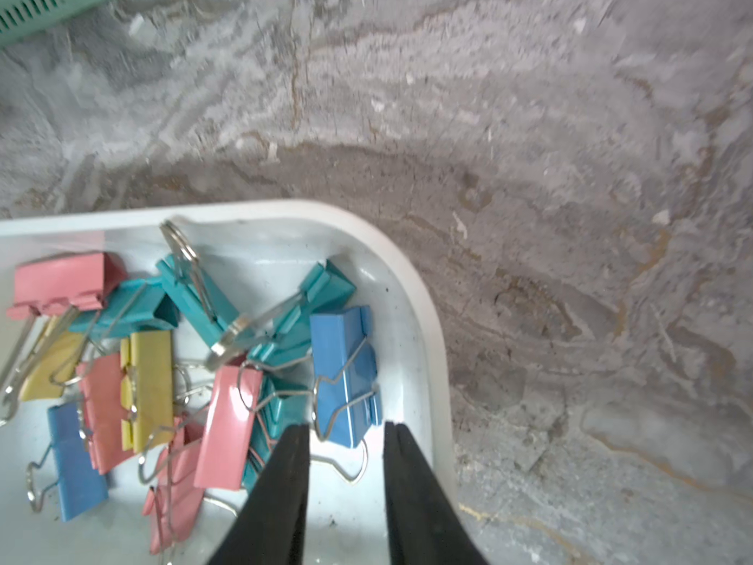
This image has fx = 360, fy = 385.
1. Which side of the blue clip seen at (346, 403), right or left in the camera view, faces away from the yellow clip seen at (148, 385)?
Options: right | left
right
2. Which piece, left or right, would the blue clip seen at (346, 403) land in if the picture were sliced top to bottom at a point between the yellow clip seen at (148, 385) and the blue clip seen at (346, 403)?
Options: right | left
right
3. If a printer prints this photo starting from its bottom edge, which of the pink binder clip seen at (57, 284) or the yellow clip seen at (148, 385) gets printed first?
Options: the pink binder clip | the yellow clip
the yellow clip
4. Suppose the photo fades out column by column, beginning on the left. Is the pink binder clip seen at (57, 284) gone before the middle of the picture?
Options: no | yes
yes
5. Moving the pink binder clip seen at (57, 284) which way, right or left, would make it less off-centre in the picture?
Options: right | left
right
